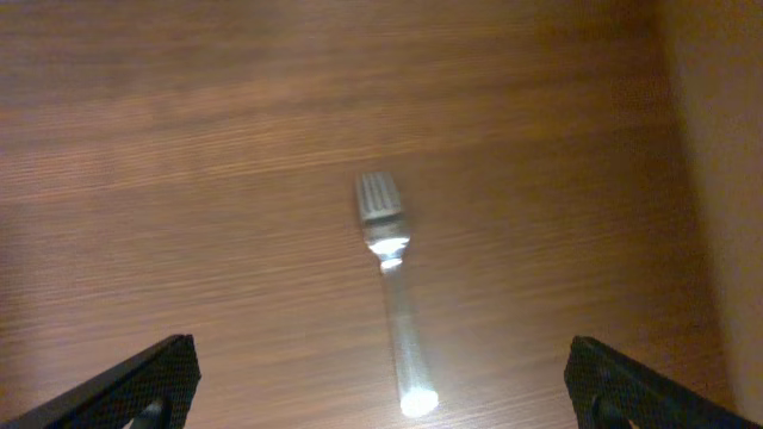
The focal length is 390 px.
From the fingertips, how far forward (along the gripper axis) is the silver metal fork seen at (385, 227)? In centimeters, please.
19.0 cm forward.
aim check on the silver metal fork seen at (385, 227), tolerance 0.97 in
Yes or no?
no
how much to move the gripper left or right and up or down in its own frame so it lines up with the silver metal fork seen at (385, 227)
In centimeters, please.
0.4 cm right, then 6.0 cm down.
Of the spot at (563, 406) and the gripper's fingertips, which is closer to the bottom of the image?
The spot at (563, 406).
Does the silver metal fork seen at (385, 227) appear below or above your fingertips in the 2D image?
Above.
